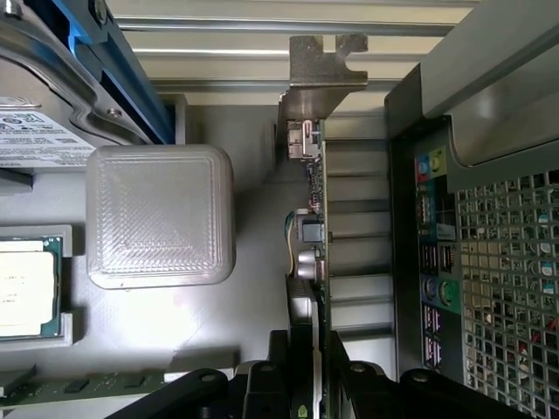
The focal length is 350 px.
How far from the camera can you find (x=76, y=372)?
0.187 metres

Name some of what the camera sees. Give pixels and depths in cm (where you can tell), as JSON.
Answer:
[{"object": "gpu", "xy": [307, 249]}, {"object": "square translucent plastic cover", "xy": [160, 217], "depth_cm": 6.3}]

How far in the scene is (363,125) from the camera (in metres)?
0.221

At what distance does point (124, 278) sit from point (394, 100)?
188 millimetres

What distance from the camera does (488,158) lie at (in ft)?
0.473

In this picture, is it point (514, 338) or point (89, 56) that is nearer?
point (89, 56)

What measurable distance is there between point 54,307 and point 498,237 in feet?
0.699

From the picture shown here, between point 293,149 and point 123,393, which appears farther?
point 123,393

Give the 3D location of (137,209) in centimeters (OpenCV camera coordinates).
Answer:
(-2.6, -0.1, 6.4)

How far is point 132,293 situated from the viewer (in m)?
0.194

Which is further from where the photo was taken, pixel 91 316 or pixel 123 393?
pixel 91 316

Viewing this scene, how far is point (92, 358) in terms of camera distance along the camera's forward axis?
0.188 metres

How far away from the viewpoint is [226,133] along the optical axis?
0.207 m

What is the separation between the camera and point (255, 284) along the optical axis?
203 millimetres

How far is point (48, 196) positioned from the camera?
0.192 m

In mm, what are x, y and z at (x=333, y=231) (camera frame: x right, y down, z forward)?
(34, 11, 217)

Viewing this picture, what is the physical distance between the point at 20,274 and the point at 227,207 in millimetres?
167

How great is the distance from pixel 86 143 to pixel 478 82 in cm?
15.7
